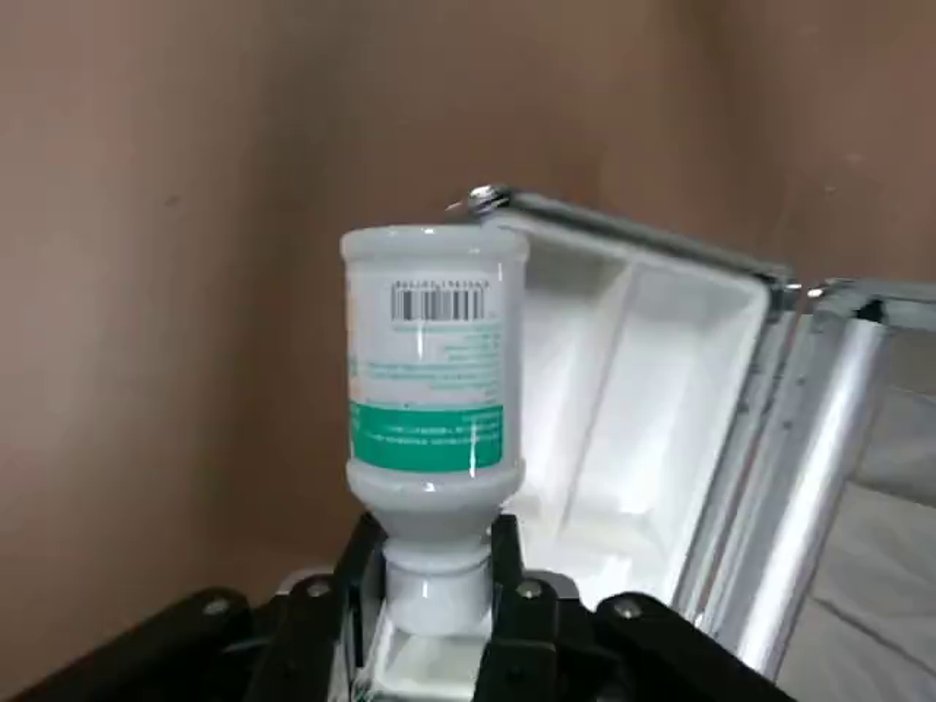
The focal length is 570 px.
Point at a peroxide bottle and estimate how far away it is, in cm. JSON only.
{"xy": [433, 291], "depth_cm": 12.3}
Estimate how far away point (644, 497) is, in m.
0.310
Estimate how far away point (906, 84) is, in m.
0.375
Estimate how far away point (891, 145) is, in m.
0.382
